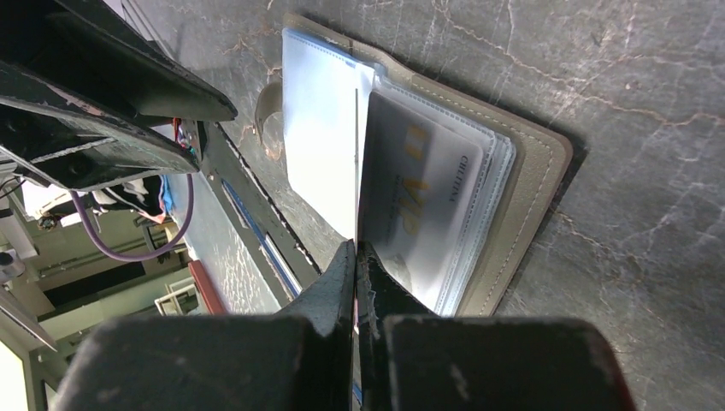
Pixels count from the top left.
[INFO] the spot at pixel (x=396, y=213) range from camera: 15.6 cm
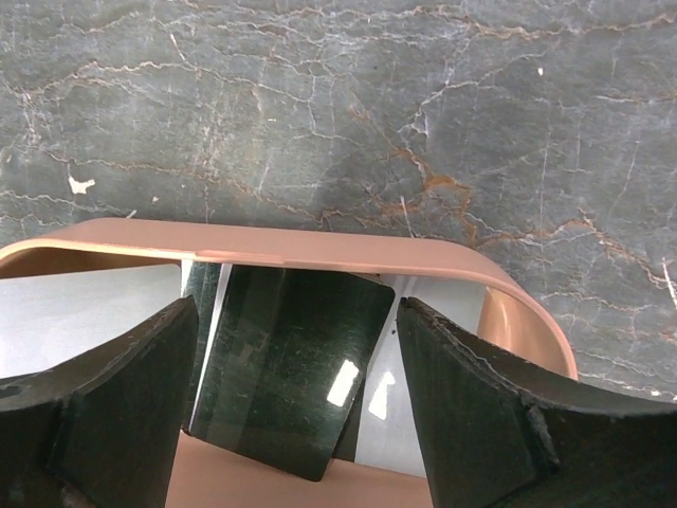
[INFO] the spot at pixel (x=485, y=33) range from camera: 14.6 cm
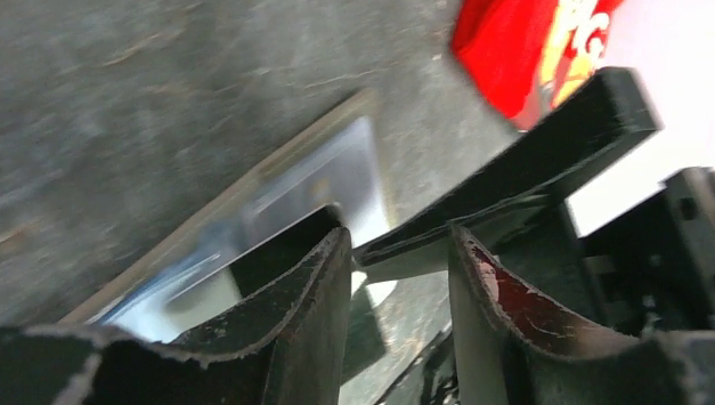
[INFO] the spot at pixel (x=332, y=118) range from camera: 17.6 cm
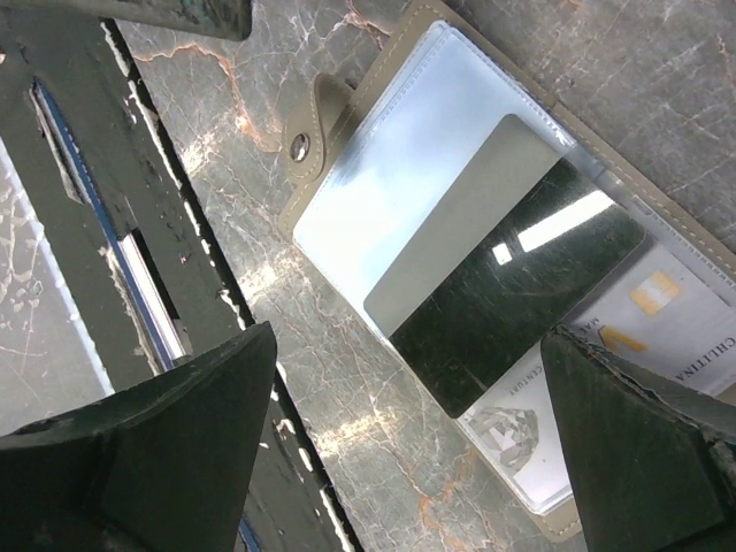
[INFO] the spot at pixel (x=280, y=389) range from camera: 23.0 cm
